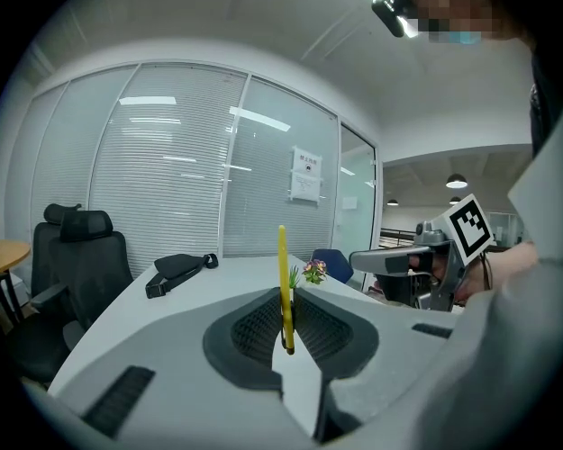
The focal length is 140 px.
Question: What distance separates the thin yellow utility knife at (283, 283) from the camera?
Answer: ~0.102 m

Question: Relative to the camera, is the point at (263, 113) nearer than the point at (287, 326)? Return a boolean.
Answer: False

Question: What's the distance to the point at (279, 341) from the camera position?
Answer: ~0.292 m

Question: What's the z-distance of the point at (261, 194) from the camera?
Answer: ~1.017 m

